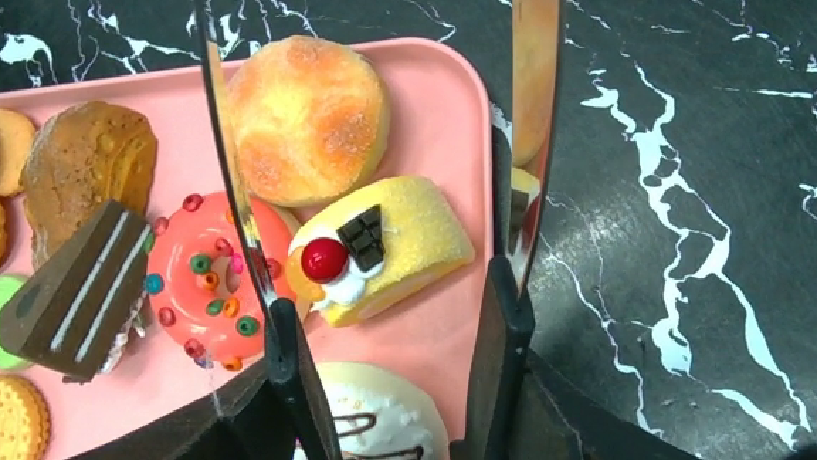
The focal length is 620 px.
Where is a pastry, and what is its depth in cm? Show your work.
Location: (92, 159)
Edge pixels: (24, 203), (155, 136)
Size in the image = sqrt((155 - 24)^2 + (203 - 136)^2) = 147 px
Real size ≈ 6.4 cm
Depth = focal length * real size / size in the image = 620 * 6.4 / 147 = 27.0 cm
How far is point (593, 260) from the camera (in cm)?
22.9
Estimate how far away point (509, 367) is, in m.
0.117
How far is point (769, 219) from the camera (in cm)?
21.4
